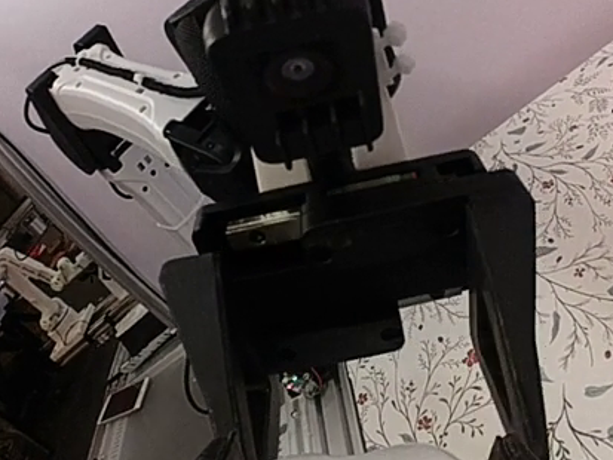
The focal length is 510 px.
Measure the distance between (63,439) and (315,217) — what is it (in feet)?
11.256

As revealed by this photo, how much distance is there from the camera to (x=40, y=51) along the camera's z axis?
66.9 cm

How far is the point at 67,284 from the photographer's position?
51.62 inches

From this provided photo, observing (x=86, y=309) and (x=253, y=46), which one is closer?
(x=253, y=46)

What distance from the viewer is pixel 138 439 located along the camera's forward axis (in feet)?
2.538

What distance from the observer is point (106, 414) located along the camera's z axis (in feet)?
2.998

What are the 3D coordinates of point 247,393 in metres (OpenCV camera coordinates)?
(-0.019, 0.052, 0.155)

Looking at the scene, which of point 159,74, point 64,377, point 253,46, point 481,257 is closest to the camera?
point 253,46

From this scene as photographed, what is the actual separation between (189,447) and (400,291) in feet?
1.970

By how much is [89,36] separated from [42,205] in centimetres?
44.5

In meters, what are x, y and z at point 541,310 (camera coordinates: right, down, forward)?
(0.219, 0.079, 0.439)

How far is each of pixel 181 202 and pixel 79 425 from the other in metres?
2.927

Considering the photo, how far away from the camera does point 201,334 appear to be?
0.141m

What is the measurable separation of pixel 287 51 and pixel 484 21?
0.702m

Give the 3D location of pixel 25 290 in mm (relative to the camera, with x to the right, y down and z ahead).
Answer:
(-804, 178, 1297)

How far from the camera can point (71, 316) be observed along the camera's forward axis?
4.456 ft

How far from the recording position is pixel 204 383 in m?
0.133

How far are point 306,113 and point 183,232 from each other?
42.7 cm

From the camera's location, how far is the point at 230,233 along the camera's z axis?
17.1 centimetres

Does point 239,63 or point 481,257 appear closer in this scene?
point 239,63

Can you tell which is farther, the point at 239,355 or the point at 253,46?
the point at 239,355

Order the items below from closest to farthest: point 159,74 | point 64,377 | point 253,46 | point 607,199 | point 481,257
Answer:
point 253,46, point 481,257, point 159,74, point 607,199, point 64,377

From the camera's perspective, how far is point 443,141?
2.527ft
